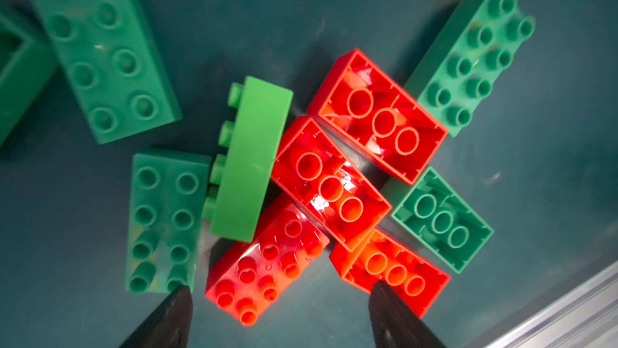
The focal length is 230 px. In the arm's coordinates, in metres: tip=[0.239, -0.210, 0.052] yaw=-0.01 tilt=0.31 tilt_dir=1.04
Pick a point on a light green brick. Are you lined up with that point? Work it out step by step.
Light green brick: pixel (250, 161)
Going straight down, the gripper lands at: (269, 253)
Gap right in the picture ≈ -0.008 m
Gap up in the picture ≈ 0.046 m
Picture right, in the arm's axes = (cos(yaw), sin(yaw)) = (cos(-0.01), sin(-0.01)) = (1.000, -0.010)
Picture up, in the arm's axes = (-sin(yaw), cos(yaw)) = (0.010, 1.000)
Move = gap right · picture right + gap up · picture up = -0.008 · (1.000, -0.010) + 0.046 · (0.010, 1.000) = (-0.008, 0.046) m
Goal = tip + move = (0.239, -0.210) + (-0.008, 0.046) = (0.231, -0.164) m
Distance to move = √((-0.008)² + 0.046²) = 0.047 m
Lined up (within 0.02 m)? 0.047 ≥ 0.02, so no
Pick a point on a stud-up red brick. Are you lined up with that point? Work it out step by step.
Stud-up red brick: pixel (266, 263)
Going straight down, the gripper lands at: (269, 253)
Gap right in the picture ≈ -0.001 m
Gap up in the picture ≈ -0.006 m
Picture right, in the arm's axes = (cos(yaw), sin(yaw)) = (cos(-0.01), sin(-0.01)) = (1.000, -0.010)
Picture up, in the arm's axes = (-sin(yaw), cos(yaw)) = (0.010, 1.000)
Move = gap right · picture right + gap up · picture up = -0.001 · (1.000, -0.010) + (-0.006) · (0.010, 1.000) = (-0.001, -0.006) m
Goal = tip + move = (0.239, -0.210) + (-0.001, -0.006) = (0.238, -0.216) m
Distance to move = √((-0.001)² + (-0.006)²) = 0.006 m
Lined up (within 0.02 m)? 0.006 < 0.02, so yes
